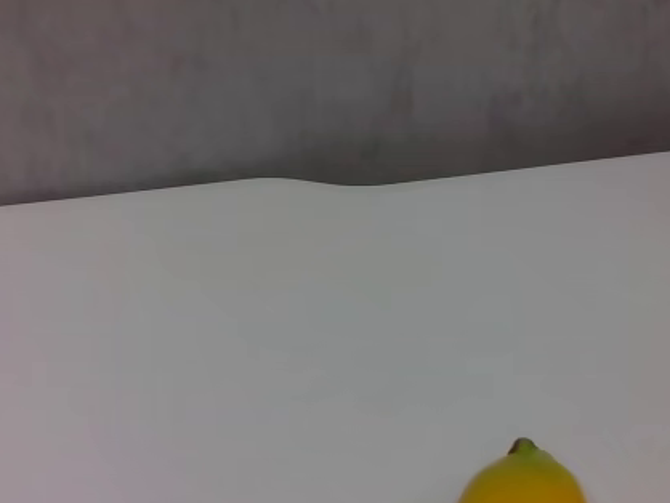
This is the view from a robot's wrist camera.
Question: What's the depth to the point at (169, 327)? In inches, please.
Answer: ~14.7 in.

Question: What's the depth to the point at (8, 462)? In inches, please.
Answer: ~12.3 in.

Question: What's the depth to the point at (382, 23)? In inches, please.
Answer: ~18.1 in.

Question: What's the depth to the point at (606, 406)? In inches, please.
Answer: ~12.8 in.

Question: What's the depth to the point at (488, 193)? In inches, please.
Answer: ~17.8 in.

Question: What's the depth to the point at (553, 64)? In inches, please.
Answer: ~19.1 in.

